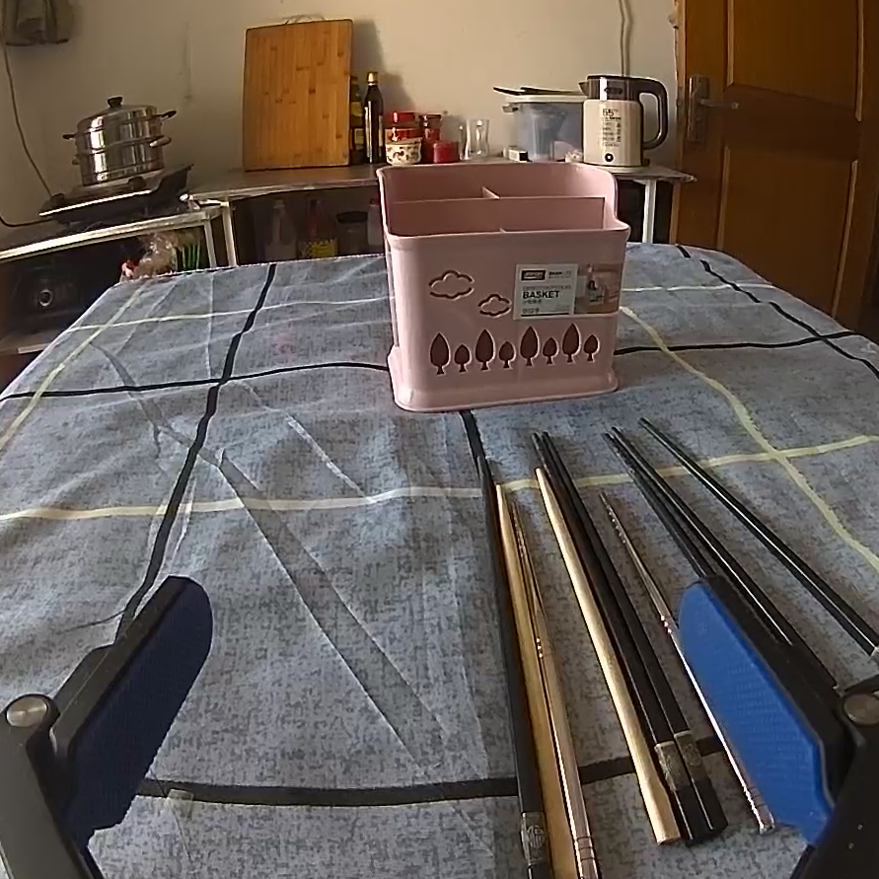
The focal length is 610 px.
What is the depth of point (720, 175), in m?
1.440
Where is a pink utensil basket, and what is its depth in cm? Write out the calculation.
Pixel: (502, 298)
Endpoints: (388, 289), (623, 278)
Apparent size = √((623 - 388)² + (289 - 278)²) = 235 px
True size ≈ 14.4 cm
Depth = focal length × true size / apparent size = 610 × 14.4 / 235 = 37.4 cm
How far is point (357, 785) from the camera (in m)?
0.164
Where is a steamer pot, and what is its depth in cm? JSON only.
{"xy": [120, 140], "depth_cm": 124.5}
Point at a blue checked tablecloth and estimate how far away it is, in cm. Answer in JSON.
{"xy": [276, 540], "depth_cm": 26.9}
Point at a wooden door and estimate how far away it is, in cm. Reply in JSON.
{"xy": [769, 46], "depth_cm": 126.3}
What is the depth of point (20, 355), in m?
1.370
